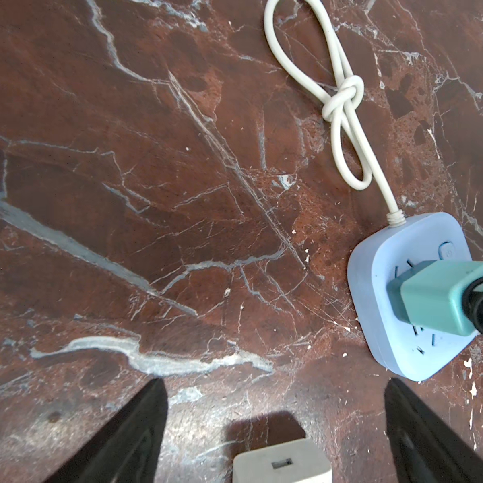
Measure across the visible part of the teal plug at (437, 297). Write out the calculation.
Actual size ≈ 4.0 cm
Edges: (431, 328), (446, 259)
Apparent size = √((446 − 431)² + (328 − 259)²) = 71 px
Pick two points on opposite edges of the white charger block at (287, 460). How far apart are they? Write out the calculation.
Actual size ≈ 5.7 cm
Edges: (233, 460), (328, 460)
Apparent size = 328 − 233 = 95 px
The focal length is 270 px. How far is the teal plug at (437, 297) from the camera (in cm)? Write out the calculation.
Distance = focal length × actual size ÷ apparent size = 270 × 4.0 ÷ 71 = 15.2 cm
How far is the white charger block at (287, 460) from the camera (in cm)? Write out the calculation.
Distance = focal length × actual size ÷ apparent size = 270 × 5.7 ÷ 95 = 16.2 cm
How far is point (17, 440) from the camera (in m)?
0.125
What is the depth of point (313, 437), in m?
0.185
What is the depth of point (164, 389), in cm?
9.3
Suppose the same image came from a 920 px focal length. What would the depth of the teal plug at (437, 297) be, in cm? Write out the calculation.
Distance = focal length × actual size ÷ apparent size = 920 × 4.0 ÷ 71 = 51.8 cm
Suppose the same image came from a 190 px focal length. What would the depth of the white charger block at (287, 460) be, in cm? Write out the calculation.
Distance = focal length × actual size ÷ apparent size = 190 × 5.7 ÷ 95 = 11.4 cm
